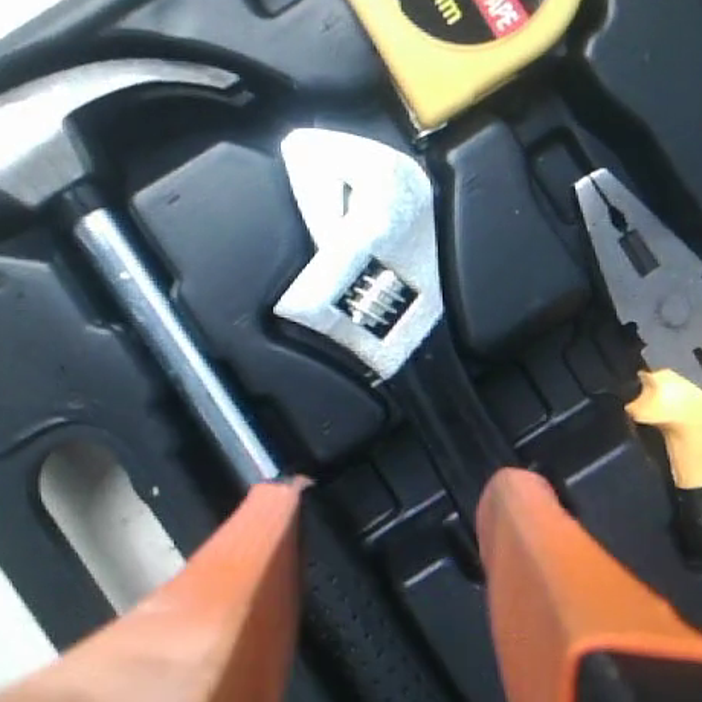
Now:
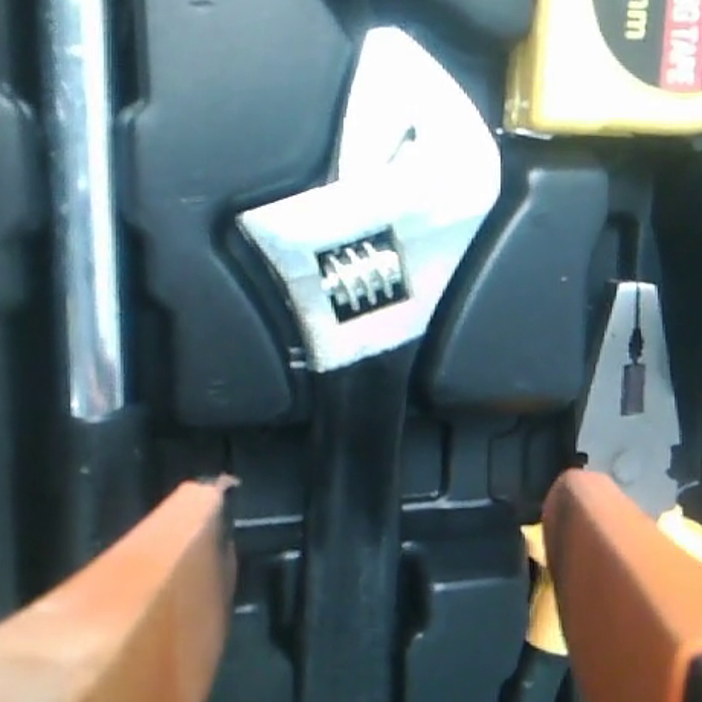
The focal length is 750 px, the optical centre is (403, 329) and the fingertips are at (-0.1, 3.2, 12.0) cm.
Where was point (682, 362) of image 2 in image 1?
[667, 208]
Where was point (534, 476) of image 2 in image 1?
[616, 361]
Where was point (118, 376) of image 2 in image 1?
[261, 455]
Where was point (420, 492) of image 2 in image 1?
[533, 421]
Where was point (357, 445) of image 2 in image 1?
[444, 415]
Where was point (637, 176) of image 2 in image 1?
[541, 99]
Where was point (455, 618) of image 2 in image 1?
[597, 497]
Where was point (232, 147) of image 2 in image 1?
[244, 271]
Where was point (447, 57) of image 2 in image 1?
[346, 120]
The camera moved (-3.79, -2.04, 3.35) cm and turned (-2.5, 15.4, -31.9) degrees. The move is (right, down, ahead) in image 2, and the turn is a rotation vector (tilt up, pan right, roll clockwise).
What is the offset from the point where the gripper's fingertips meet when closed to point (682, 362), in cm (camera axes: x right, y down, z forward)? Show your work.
In image 1: (667, 208)
Lens distortion: small
Corrected for the turn = (667, 208) rotated by (2.5, -15.4, 31.9) degrees = (496, 281)
Parallax in x = 496 - 682 = -186 px
Pixels from centre = 496 - 403 = 93 px
Depth = (focal length * move right - pixels from centre * move ahead) / parallax = (750 * (-3.79) - 93 * 3.35) / (-186) = (-2842.5 - 311.55) / (-186) = -3154.05 / (-186) = 17.0 cm
Right of the camera = (x - centre x) * depth / focal length = (682 - 403) * 17.0 / 750 = 6.3 cm
Down from the camera = (y - centre y) * depth / focal length = (362 - 329) * 17.0 / 750 = 0.7 cm
From the fingertips = (right, down, depth) - fingertips = (6.3, 0.7, 17.0) - (-0.1, 3.2, 12.0) = (6.4, -2.5, 5.0) cm
Would the fingertips close on that exact spot? no
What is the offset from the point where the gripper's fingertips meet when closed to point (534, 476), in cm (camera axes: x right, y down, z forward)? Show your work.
In image 1: (616, 361)
Lens distortion: small
Corrected for the turn = (616, 361) rotated by (2.5, -15.4, 31.9) degrees = (380, 379)
Parallax in x = 380 - 534 = -154 px
Pixels from centre = 380 - 403 = -23 px
Depth = (focal length * move right - pixels from centre * move ahead) / parallax = (750 * (-3.79) - (-23) * 3.35) / (-154) = (-2842.5 - (-77.05)) / (-154) = -2765.45 / (-154) = 18.0 cm
Right of the camera = (x - centre x) * depth / focal length = (534 - 403) * 18.0 / 750 = 3.1 cm
Down from the camera = (y - centre y) * depth / focal length = (476 - 329) * 18.0 / 750 = 3.5 cm
From the fingertips = (right, down, depth) - fingertips = (3.1, 3.5, 18.0) - (-0.1, 3.2, 12.0) = (3.2, 0.3, 6.0) cm
Would the fingertips close on that exact spot? no
